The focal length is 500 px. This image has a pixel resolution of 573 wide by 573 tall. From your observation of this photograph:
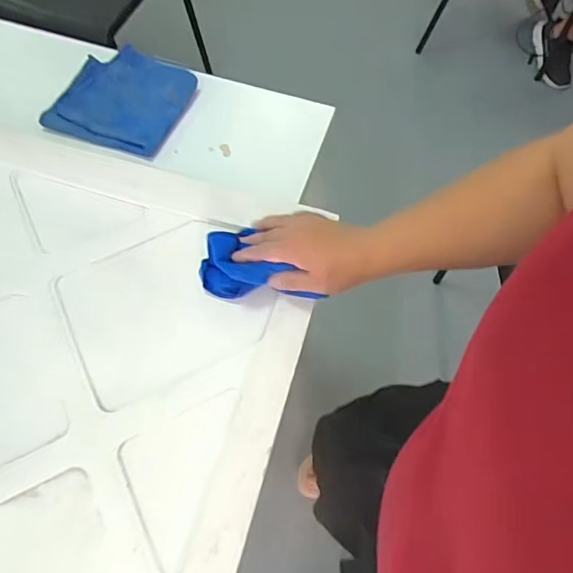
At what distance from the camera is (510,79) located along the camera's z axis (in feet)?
5.997

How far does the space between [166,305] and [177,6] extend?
4.268 feet

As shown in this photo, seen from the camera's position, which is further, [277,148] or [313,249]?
[277,148]

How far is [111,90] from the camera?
67.2 centimetres

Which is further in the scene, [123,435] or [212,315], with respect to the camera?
[212,315]

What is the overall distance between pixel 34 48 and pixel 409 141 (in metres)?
1.572

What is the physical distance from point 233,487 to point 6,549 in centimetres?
18.9

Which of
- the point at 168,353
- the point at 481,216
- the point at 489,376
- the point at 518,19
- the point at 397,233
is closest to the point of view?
the point at 489,376

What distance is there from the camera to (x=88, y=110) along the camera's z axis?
0.651 m

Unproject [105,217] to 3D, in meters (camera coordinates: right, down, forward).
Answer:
(-0.202, -0.077, 0.564)

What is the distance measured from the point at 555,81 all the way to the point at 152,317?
5.904 ft

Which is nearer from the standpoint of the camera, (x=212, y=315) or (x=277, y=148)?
(x=212, y=315)

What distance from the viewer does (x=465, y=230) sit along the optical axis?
1.336 feet

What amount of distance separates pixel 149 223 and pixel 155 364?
164 mm

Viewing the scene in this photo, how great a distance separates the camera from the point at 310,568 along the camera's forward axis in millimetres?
1104

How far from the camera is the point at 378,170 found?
6.972ft

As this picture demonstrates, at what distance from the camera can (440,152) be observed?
2067 mm

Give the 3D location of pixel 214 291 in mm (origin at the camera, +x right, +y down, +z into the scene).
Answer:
(-75, 5, 526)

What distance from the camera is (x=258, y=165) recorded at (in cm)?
68.7

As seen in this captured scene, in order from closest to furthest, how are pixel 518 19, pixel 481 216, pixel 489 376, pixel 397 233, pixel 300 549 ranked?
pixel 489 376
pixel 481 216
pixel 397 233
pixel 300 549
pixel 518 19

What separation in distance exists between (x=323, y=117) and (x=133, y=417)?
18.07 inches

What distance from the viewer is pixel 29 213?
1.844 feet

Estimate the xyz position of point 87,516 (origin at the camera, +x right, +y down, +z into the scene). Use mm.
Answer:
(-167, 193, 424)
